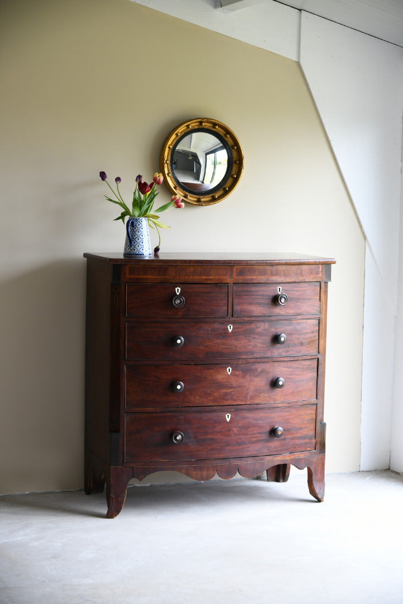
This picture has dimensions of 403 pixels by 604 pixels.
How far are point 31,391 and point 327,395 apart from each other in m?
1.58

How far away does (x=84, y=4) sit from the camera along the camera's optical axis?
3.16 m

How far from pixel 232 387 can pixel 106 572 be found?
0.93m

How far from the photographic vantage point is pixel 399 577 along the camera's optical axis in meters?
2.46

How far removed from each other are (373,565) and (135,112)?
7.44 feet

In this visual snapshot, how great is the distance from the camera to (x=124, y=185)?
3.29 m

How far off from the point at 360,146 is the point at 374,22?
2.04ft

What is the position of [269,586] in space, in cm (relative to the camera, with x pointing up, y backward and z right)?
(-100, -237, 24)

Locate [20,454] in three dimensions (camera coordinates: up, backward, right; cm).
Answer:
(-72, -319, -86)

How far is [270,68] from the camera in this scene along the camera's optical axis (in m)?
3.47

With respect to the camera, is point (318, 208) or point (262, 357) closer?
point (262, 357)

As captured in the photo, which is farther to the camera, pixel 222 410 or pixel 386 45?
pixel 386 45

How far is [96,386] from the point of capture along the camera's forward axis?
3.07m

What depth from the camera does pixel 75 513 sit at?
2980 mm

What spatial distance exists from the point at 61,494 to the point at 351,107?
8.16 feet

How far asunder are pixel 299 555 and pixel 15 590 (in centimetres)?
107

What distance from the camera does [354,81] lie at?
3607 mm

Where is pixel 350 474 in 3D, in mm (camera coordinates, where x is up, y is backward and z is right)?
(-947, -3699, 817)

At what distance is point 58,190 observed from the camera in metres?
3.18

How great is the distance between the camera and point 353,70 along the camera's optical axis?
3600mm

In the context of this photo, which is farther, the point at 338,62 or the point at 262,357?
the point at 338,62
